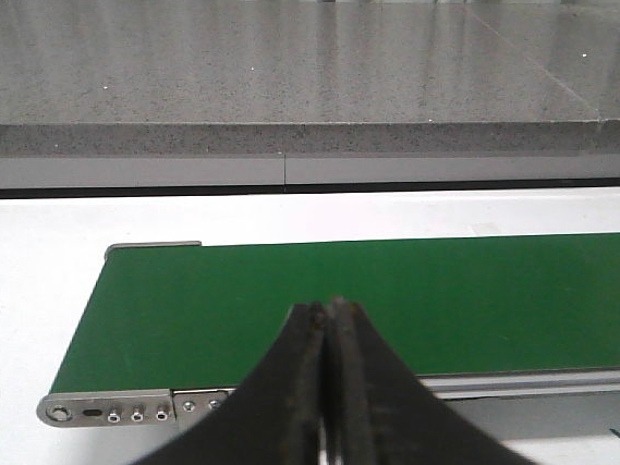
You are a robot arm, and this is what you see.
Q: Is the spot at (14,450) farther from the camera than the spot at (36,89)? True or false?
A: False
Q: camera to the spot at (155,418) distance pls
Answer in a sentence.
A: Measured from the camera, the spot at (155,418) is 34.4 cm away.
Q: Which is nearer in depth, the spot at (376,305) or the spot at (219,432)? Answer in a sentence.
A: Measured from the camera, the closer of the spot at (376,305) and the spot at (219,432) is the spot at (219,432).
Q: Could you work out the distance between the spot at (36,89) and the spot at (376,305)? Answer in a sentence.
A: The spot at (36,89) and the spot at (376,305) sit about 53.4 cm from each other.
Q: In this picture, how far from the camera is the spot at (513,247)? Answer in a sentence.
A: From the lens, the spot at (513,247) is about 46.4 cm away.
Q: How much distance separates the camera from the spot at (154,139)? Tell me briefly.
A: The spot at (154,139) is at a depth of 61.7 cm.
